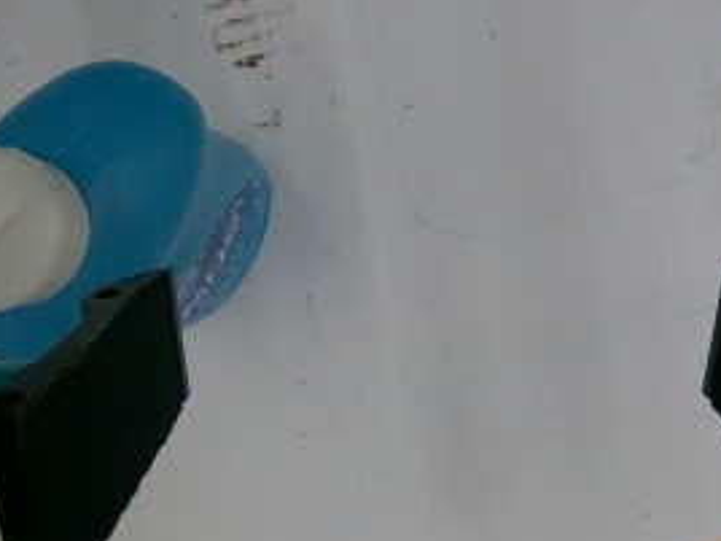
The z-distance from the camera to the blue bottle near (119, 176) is 14 centimetres.
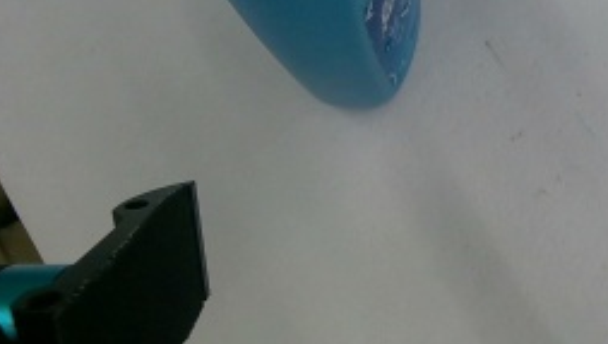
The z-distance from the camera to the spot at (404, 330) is 23 centimetres.
